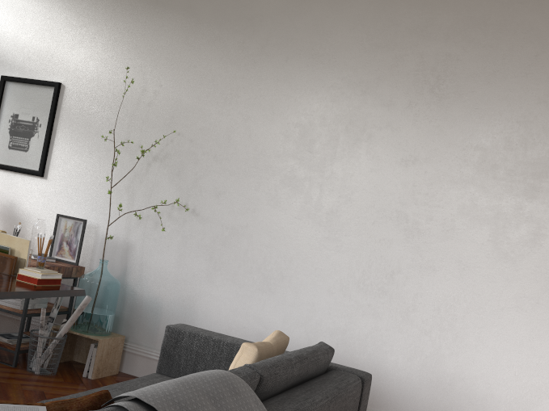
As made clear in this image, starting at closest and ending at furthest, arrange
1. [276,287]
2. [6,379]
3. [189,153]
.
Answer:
[6,379] → [276,287] → [189,153]

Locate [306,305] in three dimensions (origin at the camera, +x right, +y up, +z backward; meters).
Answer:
(0.23, -0.71, -5.11)

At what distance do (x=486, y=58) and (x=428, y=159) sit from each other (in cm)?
76

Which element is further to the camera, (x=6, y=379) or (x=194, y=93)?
(x=194, y=93)

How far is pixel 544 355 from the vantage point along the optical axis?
455cm

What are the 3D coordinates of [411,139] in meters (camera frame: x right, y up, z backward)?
(0.94, 0.45, -4.96)

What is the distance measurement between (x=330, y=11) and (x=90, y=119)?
2.15m

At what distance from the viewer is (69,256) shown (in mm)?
5616

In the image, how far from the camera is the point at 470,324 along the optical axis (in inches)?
186

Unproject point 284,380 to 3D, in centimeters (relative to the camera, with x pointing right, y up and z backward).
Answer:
(4, -75, -307)

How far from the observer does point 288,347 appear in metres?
5.13

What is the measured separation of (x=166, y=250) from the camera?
554cm

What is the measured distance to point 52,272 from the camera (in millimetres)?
4239

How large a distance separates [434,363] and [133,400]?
3129 mm

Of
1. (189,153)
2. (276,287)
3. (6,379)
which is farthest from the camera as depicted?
(189,153)

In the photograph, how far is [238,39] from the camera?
18.0ft

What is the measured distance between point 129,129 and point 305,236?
5.66 ft

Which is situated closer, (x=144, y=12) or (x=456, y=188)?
(x=456, y=188)

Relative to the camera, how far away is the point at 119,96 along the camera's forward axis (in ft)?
19.1

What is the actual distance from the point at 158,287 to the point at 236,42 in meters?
1.98

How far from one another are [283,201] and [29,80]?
8.40 feet

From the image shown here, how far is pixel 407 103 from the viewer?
4.99 meters

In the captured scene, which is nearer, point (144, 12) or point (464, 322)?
point (464, 322)
